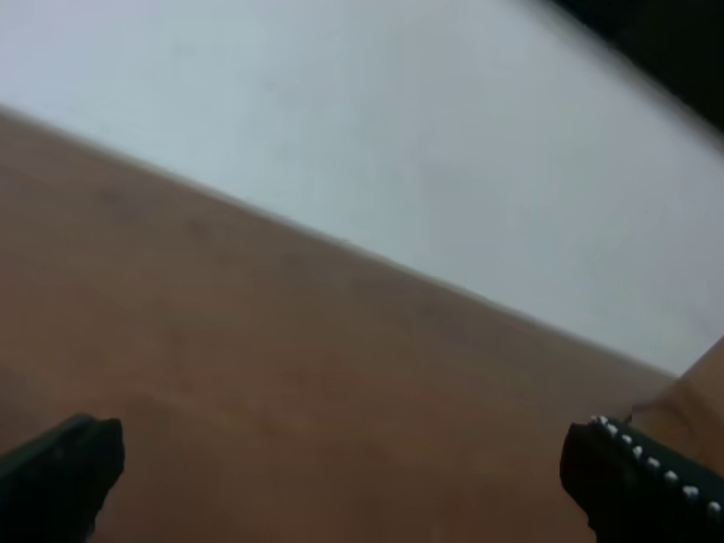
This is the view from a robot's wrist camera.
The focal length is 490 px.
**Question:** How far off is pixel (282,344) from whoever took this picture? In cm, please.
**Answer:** About 42.2 centimetres

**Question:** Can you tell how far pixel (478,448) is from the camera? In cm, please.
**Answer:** About 44.8 centimetres

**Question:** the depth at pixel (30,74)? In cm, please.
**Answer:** About 48.1 centimetres

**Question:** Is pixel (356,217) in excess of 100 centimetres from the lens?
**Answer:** No

